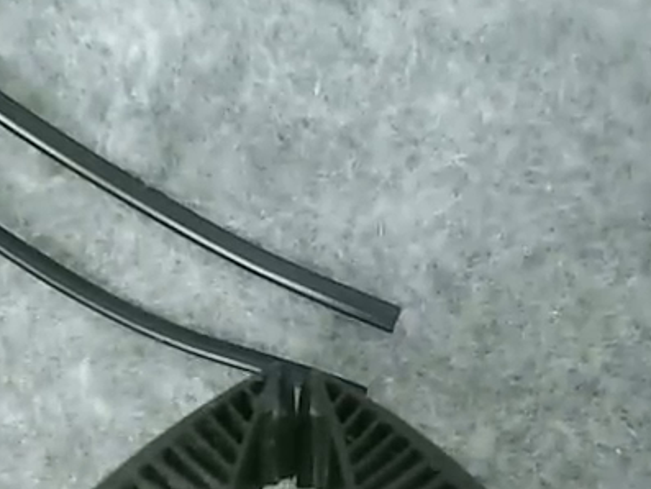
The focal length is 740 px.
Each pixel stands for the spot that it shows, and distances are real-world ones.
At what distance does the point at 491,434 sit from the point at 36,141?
0.355 ft

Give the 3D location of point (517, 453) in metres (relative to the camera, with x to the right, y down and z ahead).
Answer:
(0.039, 0.043, 0.150)

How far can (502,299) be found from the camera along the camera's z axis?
15.3 cm

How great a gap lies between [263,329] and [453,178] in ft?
0.164

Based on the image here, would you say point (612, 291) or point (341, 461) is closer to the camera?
point (341, 461)

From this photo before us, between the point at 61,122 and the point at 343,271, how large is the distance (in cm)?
6.4

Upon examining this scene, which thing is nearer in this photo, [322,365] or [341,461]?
[341,461]

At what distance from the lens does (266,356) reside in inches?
5.83

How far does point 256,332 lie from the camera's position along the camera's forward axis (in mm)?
150

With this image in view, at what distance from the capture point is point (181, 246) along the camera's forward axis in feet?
0.494

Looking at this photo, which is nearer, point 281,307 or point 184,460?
point 184,460

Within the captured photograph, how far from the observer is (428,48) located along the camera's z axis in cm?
15.6

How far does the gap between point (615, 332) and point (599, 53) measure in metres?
0.059

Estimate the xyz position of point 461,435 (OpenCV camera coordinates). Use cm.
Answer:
(2.8, 3.9, 15.0)

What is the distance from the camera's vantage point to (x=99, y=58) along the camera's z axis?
152 mm

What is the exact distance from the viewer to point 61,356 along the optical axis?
0.148 m

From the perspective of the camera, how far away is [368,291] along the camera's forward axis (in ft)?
0.497

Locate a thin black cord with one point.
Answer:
(63,273)
